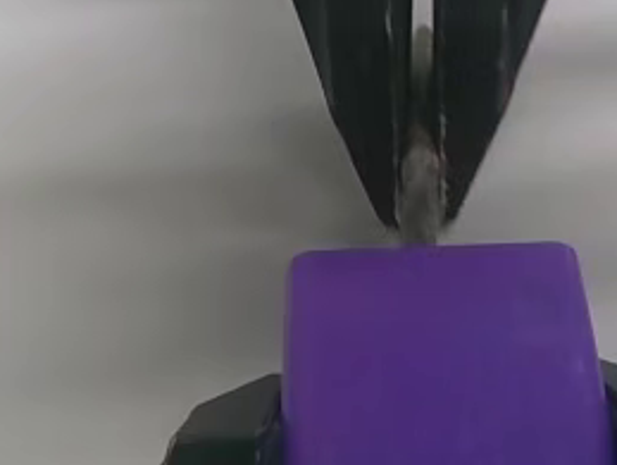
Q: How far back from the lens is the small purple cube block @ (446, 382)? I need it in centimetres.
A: About 8.1 cm
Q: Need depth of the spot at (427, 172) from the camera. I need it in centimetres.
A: About 10.7 cm
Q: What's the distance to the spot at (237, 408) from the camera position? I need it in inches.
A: About 3.3 in
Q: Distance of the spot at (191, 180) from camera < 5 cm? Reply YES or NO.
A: NO
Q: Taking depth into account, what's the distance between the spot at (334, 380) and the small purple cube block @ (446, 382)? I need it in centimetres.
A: About 1.0 cm
